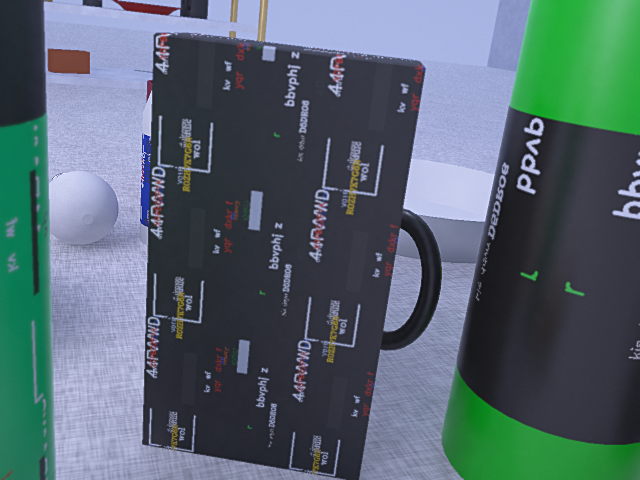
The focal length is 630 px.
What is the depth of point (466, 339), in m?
0.27
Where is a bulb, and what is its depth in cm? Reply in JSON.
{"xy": [81, 207], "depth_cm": 44.8}
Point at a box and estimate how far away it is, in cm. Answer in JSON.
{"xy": [271, 246], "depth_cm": 23.4}
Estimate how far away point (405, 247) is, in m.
0.53
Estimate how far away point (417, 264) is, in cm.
52.2
